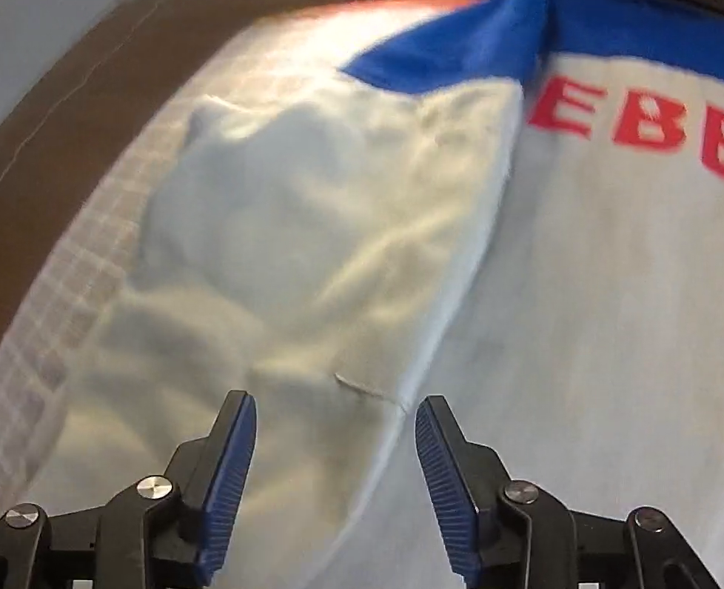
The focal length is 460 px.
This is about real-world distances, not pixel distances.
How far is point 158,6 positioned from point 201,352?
2.053 m

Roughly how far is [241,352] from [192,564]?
0.167 metres

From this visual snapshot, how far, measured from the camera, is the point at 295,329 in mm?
224

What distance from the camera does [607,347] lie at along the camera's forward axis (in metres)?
0.182

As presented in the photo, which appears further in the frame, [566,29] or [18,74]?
[18,74]

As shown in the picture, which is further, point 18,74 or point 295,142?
point 18,74

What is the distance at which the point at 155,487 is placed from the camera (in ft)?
0.241

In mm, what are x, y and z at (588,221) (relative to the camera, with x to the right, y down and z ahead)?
(116, -36, 210)

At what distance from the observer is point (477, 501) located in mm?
75

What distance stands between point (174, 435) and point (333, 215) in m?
0.147

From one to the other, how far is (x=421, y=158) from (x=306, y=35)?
28.1cm

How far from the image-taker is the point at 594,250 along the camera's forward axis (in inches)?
7.97

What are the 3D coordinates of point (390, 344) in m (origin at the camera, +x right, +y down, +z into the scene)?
(0.012, 0.021, 0.192)

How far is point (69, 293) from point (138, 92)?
1146 millimetres

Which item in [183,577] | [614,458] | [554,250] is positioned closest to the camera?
[183,577]

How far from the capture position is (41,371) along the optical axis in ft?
1.042

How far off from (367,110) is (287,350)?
16.2 centimetres

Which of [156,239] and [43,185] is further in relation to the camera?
[43,185]

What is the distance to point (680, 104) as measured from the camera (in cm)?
22.3

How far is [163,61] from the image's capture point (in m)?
1.247

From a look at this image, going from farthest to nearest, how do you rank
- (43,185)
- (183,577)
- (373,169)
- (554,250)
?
(43,185)
(373,169)
(554,250)
(183,577)

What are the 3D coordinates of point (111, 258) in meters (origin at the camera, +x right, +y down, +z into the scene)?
(-0.215, -0.030, 0.350)

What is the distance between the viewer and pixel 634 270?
0.632 ft
